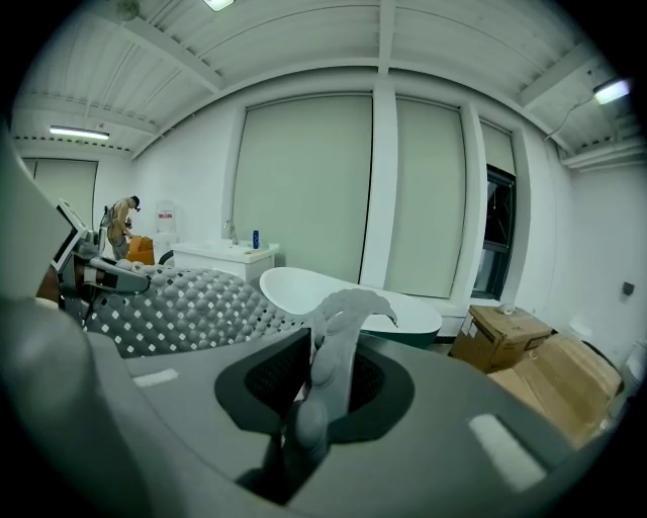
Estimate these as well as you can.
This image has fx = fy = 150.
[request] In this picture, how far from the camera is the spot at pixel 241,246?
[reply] 138.8 cm.
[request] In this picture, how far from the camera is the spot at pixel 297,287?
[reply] 122.8 cm.
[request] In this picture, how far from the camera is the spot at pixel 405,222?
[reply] 125.5 cm.
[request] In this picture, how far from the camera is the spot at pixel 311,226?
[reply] 145.9 cm.
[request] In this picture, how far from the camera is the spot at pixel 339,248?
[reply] 144.7 cm.
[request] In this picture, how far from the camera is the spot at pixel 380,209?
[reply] 117.3 cm.
